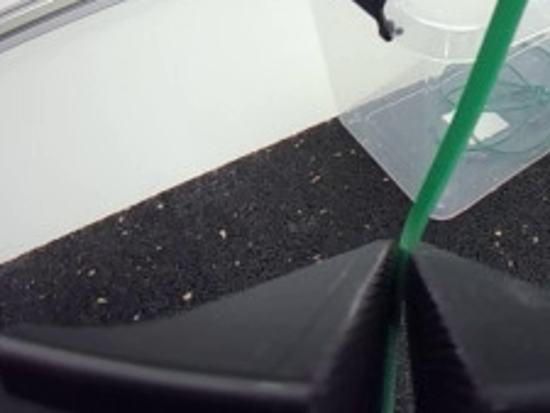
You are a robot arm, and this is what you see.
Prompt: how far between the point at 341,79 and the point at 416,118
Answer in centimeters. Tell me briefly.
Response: Measured point to point, the point at 341,79 and the point at 416,118 are 10.2 centimetres apart.

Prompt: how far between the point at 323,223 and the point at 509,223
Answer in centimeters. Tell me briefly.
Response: Measured point to point, the point at 323,223 and the point at 509,223 are 12.9 centimetres apart.

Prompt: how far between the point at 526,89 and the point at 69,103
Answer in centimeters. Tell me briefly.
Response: Measured point to point, the point at 526,89 and the point at 69,103 are 42.9 centimetres apart.

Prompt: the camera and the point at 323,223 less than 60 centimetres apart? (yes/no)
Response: yes

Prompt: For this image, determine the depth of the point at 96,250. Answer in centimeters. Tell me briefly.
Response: The distance between the lens and the point at 96,250 is 40.2 centimetres.

